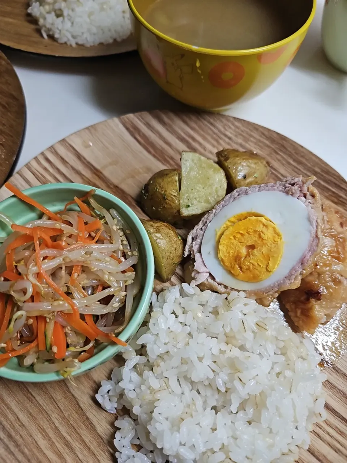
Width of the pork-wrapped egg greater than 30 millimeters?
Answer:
yes
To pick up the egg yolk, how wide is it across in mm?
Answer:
30 millimeters
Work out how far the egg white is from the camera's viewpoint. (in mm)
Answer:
273 millimeters
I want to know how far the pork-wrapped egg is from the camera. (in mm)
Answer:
269 millimeters
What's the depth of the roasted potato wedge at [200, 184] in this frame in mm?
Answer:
283 millimeters
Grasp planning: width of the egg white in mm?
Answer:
41 millimeters
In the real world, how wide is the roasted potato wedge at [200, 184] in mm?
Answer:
27 millimeters
